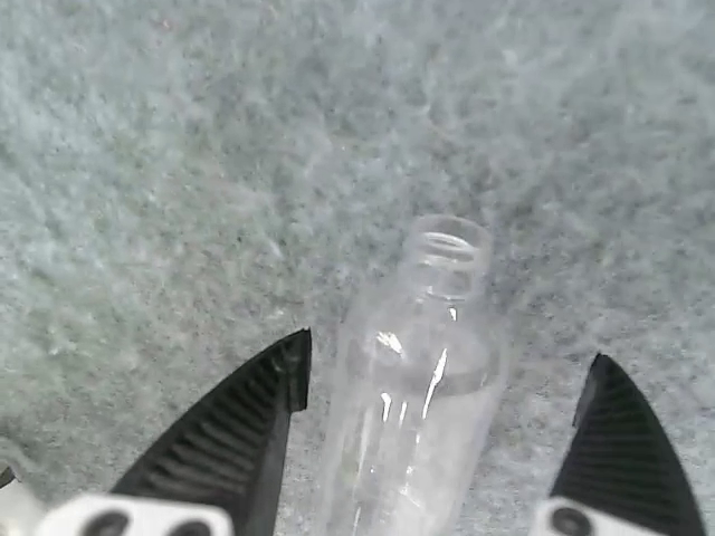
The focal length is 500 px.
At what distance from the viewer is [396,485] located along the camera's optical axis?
0.604ft

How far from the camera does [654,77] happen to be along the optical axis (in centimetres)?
11.8

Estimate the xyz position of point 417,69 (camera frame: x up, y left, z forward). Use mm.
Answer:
(48, -12, 121)

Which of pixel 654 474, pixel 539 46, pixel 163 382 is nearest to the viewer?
pixel 654 474

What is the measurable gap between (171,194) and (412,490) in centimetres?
13.1

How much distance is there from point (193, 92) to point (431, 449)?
13.4cm

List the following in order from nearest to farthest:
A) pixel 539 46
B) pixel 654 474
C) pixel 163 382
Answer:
pixel 654 474 → pixel 539 46 → pixel 163 382

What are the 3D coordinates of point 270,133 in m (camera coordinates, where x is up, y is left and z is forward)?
(0.035, 0.025, 0.130)

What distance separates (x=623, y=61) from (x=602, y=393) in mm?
76

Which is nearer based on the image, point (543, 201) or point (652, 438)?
point (652, 438)

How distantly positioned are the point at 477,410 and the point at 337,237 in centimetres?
7.5

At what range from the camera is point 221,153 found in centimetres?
13.4

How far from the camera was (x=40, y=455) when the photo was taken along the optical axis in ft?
0.64

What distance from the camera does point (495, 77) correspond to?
120mm

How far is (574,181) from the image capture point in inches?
5.10

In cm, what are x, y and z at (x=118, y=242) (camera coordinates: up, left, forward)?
(0.8, 7.3, 14.8)

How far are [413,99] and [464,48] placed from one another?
1.6cm

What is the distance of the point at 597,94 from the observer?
4.73 inches

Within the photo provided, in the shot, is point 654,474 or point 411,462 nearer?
point 654,474

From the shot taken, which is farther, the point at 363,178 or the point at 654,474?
the point at 363,178

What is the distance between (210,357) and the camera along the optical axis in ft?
0.54

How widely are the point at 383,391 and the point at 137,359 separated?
0.270 ft

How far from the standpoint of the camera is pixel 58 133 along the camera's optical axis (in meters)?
0.14
